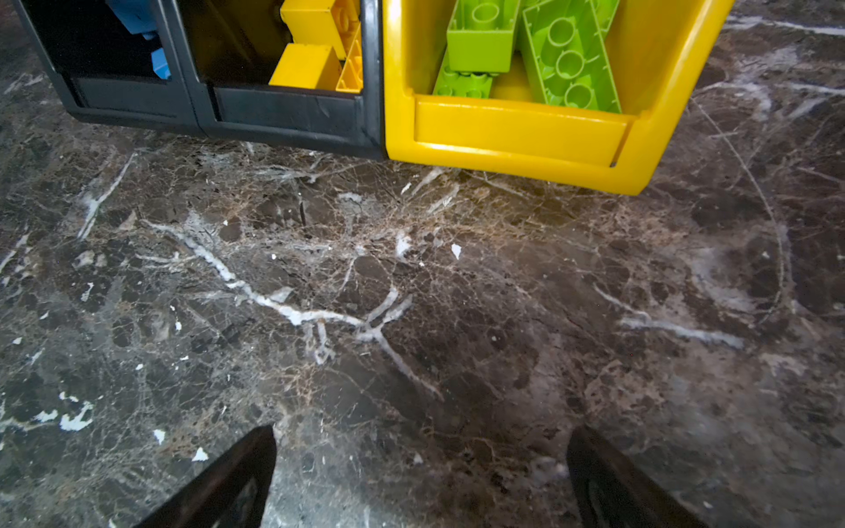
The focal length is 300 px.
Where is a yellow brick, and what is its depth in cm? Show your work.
Pixel: (309, 64)
Edge pixels: (278, 63), (340, 68)
Span in pixels = sqrt((340 - 278)**2 + (68 - 63)**2) = 62 px
Actual span ~ 3.7 cm
Distance from the camera = focal length * actual span / span in pixels = 300 * 3.7 / 62 = 17.9 cm
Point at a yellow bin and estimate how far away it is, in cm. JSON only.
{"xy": [508, 134], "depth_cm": 13.3}
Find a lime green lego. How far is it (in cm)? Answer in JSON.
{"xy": [561, 42], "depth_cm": 15.1}
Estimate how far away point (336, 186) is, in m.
0.189
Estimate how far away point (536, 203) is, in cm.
16.3
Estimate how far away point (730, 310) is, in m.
0.132
